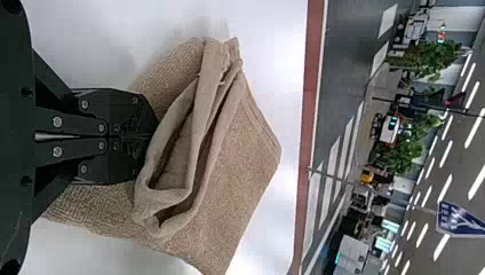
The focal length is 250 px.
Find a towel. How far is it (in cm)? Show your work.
Pixel: (181, 210)
Edge pixels: (135, 240), (235, 39)
Span in pixels = √((235 - 135)² + (240 - 39)²) = 225 px
Physical span ≈ 21.5 cm
Depth = focal length · physical span / span in pixels = 250 · 21.5 / 225 = 23.9 cm
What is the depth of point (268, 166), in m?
0.360
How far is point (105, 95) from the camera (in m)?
0.153
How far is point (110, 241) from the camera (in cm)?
24.0
